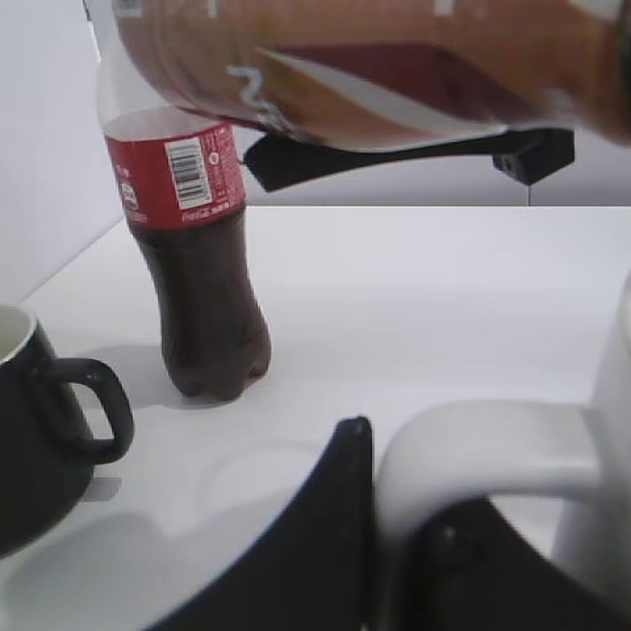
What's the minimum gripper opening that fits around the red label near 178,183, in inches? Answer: 2.3 inches
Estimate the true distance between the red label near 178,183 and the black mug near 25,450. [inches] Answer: 5.3 inches
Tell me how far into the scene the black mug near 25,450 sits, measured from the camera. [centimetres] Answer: 28.1 centimetres
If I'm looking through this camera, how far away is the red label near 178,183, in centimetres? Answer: 30.6 centimetres
